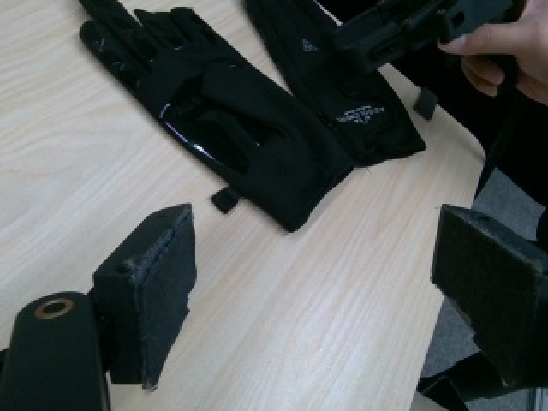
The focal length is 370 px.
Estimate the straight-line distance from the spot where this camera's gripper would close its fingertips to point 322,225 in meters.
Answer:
0.141

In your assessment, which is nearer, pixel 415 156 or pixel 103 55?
pixel 103 55

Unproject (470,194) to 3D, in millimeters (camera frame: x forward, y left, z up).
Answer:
(335, -180, 10)

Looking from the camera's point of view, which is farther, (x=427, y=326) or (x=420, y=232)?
(x=420, y=232)

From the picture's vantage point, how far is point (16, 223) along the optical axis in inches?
7.10

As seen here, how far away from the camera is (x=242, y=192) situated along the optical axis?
234 mm

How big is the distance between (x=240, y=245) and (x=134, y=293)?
0.156 m

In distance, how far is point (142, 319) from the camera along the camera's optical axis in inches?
2.65

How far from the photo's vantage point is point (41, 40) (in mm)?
233

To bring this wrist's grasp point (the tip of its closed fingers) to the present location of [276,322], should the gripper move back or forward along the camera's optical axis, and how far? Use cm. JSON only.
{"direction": "forward", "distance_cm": 9.5}

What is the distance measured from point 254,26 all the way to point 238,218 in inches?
7.48

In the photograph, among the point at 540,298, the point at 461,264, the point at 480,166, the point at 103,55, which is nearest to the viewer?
the point at 540,298

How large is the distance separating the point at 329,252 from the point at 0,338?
0.577 feet

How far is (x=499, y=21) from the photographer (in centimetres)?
26.0

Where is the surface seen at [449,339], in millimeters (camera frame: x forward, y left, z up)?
(1063, -510, -391)

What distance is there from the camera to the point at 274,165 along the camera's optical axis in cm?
24.4

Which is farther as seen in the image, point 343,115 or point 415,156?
point 415,156

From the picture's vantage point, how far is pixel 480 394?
440 mm

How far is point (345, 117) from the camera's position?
0.297 meters

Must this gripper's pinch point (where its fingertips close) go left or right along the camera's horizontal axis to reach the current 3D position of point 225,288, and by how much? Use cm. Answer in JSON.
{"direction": "left", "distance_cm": 3.9}

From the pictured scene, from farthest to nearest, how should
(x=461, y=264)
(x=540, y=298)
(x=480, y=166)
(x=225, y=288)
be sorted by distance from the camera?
(x=480, y=166) > (x=225, y=288) > (x=461, y=264) > (x=540, y=298)

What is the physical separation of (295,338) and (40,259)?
13.5 cm

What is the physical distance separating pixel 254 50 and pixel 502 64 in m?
0.194

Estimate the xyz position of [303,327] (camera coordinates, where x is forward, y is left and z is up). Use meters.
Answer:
(0.213, -0.017, -0.070)

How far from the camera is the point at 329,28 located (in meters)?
0.344

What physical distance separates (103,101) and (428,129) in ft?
0.935

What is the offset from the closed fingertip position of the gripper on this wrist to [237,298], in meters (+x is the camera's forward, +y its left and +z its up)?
(0.092, 0.032, -0.044)
